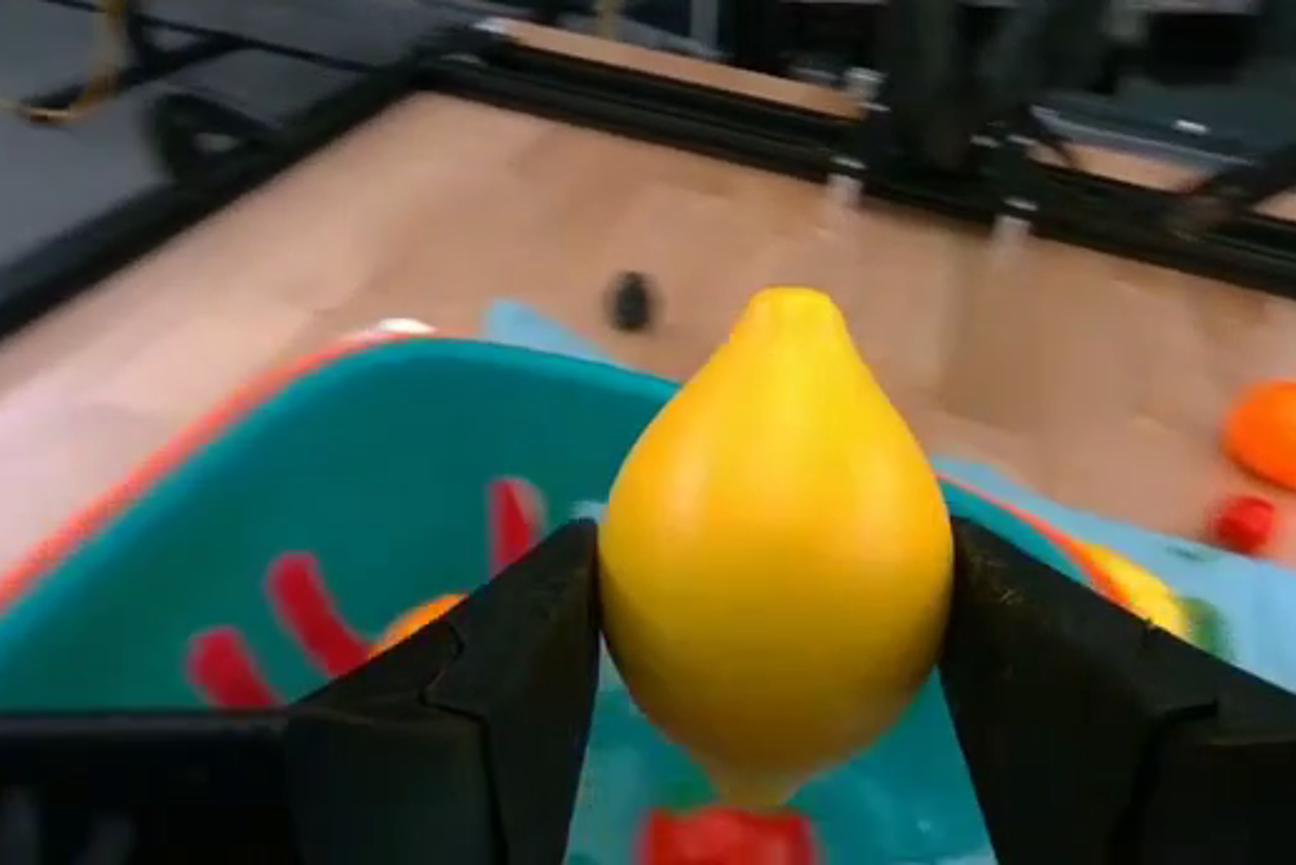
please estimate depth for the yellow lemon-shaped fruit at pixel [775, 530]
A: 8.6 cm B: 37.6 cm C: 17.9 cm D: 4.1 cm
A
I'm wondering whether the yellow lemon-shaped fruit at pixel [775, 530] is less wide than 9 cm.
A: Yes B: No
A
